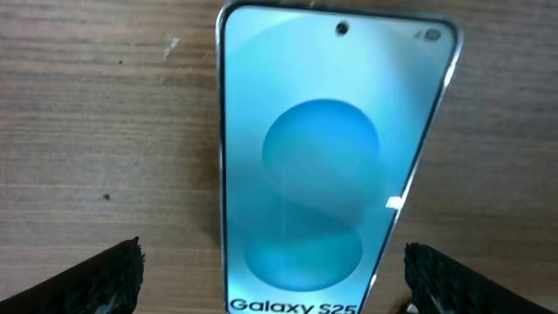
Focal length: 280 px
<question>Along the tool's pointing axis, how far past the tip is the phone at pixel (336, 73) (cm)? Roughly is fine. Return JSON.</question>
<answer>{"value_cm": 2}</answer>
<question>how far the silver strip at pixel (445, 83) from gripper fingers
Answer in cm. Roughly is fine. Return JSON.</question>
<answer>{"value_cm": 8}</answer>
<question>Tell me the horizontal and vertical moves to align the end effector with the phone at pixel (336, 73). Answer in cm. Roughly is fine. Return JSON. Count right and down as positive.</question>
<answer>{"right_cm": 2, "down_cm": -6}</answer>
